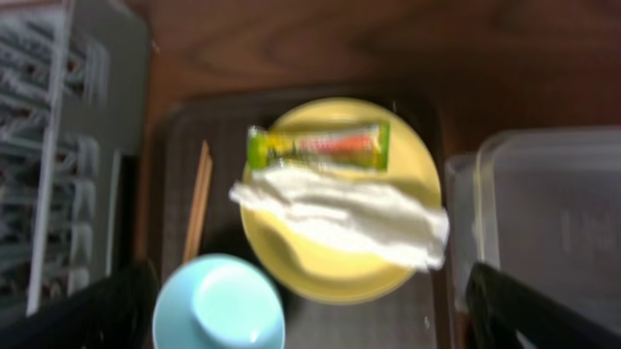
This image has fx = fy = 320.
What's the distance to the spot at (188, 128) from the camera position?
34.5 cm
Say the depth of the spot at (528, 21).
31.0 cm
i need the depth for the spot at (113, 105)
31.7 cm
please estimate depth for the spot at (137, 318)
8.6 cm
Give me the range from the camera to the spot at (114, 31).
32.4 cm
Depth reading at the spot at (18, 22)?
36.4 cm
